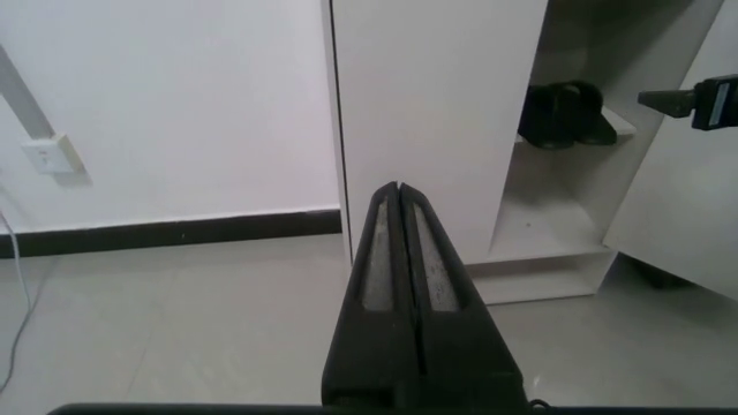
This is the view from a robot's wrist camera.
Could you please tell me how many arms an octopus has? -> Eight arms
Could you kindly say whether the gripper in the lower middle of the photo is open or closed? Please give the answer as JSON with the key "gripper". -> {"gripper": "closed"}
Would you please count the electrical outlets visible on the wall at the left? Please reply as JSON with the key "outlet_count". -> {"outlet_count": 1}
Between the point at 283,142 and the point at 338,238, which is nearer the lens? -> point at 283,142
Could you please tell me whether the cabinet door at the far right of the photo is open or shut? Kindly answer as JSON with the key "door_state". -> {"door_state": "open"}
